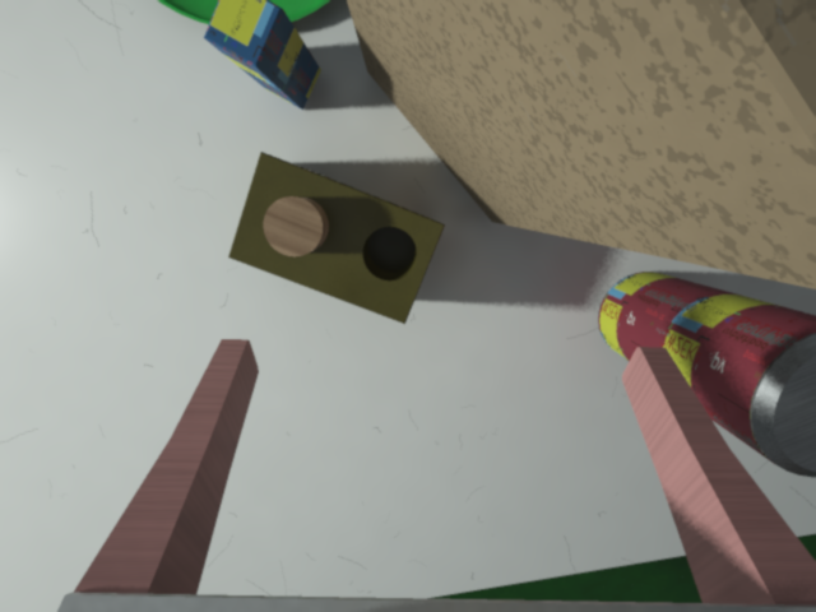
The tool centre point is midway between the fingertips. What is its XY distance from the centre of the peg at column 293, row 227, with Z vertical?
Approx. 6.6cm.
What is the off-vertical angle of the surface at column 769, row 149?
Approx. 0°.
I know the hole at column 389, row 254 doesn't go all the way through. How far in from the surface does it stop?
Approx. 3.1cm.
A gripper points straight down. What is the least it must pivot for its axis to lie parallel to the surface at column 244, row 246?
Approx. 90°.
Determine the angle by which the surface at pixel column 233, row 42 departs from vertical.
Approx. 89°.
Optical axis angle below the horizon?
Approx. 78°.
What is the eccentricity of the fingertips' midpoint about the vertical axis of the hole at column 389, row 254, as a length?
Approx. 2.6cm.
